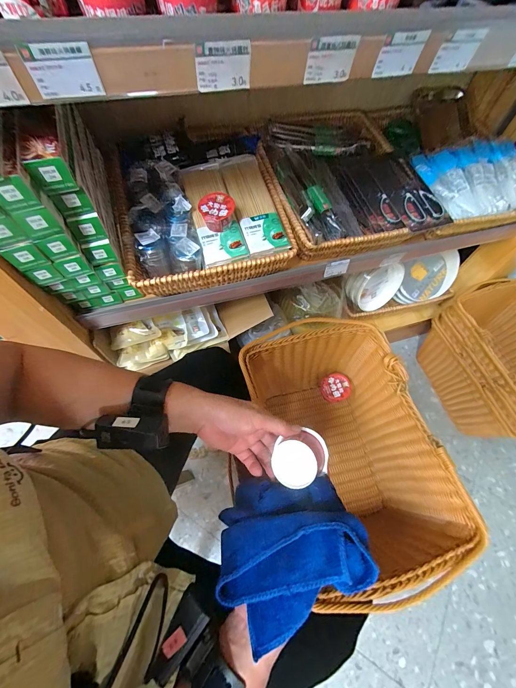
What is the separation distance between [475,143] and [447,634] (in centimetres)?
133.7

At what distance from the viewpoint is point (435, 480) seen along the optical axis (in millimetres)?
537

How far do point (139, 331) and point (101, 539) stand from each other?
1.691 ft

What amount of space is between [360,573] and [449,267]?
1074mm

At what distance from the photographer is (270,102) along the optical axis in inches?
29.41

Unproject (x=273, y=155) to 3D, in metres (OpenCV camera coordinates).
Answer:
(0.040, -0.494, 0.720)

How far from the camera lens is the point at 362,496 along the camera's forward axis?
0.692m

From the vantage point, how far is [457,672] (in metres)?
0.748

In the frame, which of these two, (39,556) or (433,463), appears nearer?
(39,556)

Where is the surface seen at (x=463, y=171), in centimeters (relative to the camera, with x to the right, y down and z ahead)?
(50.6, -42.4, 67.7)

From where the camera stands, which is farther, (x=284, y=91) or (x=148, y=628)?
(x=284, y=91)

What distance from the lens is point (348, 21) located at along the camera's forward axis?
30.8 cm

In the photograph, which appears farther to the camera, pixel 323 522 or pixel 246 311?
pixel 246 311

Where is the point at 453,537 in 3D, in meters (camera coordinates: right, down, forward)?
(0.339, 0.336, 0.478)

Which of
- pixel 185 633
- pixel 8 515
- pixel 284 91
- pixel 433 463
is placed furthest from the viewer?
pixel 284 91

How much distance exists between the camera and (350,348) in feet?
2.317

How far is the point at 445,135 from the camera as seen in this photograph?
929mm

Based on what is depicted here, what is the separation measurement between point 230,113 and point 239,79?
0.463 metres

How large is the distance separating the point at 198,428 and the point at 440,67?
561mm

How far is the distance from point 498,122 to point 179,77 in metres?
0.984

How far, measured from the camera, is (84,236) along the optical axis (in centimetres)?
42.3

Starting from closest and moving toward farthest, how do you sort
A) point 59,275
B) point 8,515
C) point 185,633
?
point 8,515 → point 185,633 → point 59,275

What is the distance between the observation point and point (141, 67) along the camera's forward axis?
0.941ft
